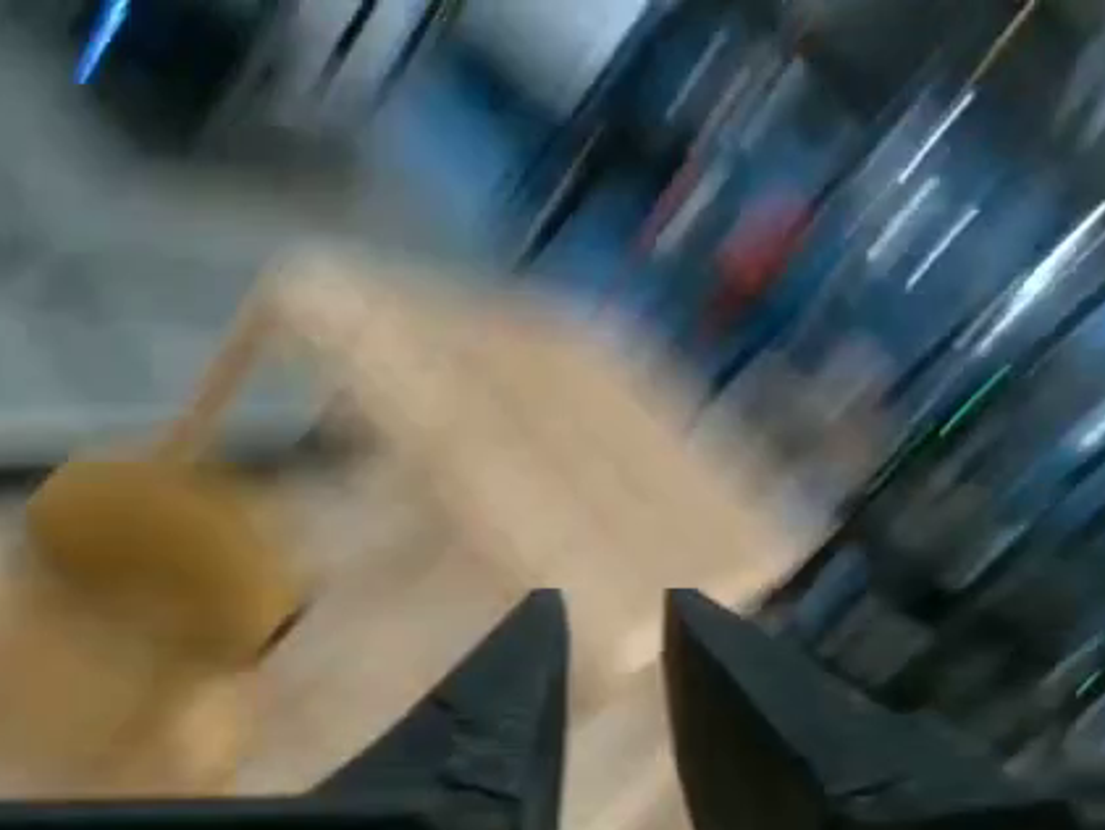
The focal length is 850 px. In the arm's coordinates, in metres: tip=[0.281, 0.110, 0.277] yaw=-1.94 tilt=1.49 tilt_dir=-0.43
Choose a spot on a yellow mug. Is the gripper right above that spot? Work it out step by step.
Yellow mug: at (164, 537)
Going straight down, the gripper lands: below the picture
Gap right in the picture ≈ -0.063 m
Gap up in the picture ≈ 0.190 m
Picture right, in the arm's axes = (cos(yaw), sin(yaw)) = (cos(-1.94), sin(-1.94)) = (-0.361, -0.933)
Picture up, in the arm's axes = (-sin(yaw), cos(yaw)) = (0.933, -0.361)
Move = gap right · picture right + gap up · picture up = -0.063 · (-0.361, -0.933) + 0.190 · (0.933, -0.361) = (0.200, -0.010) m
Target = tip + move = (0.281, 0.110) + (0.200, -0.010) = (0.481, 0.100) m
Length of the move = √(0.200² + (-0.010)²) = 0.200 m
Lined up (within 0.02 m)? 0.200 ≥ 0.02, so no
